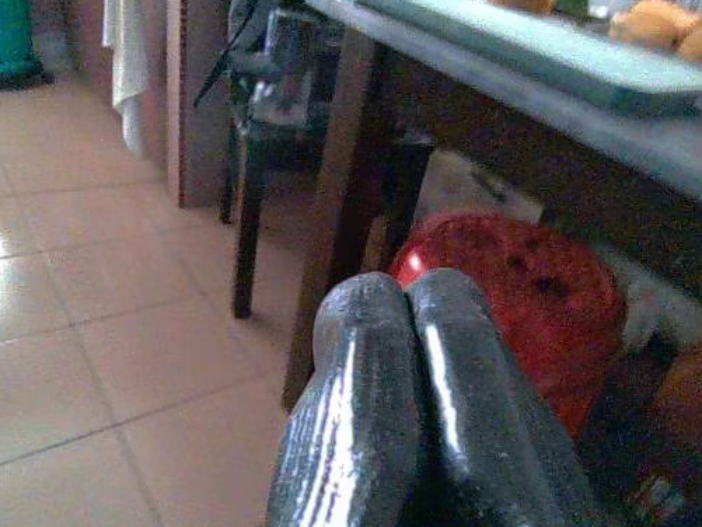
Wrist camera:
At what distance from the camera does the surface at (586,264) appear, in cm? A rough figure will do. about 66 cm
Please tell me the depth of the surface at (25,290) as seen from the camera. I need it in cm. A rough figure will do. about 112 cm
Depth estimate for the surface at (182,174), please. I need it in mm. about 1433 mm
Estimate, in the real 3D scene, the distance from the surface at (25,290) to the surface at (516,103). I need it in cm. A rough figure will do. about 104 cm
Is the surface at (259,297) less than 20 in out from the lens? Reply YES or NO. NO
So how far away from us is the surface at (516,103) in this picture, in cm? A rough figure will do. about 45 cm
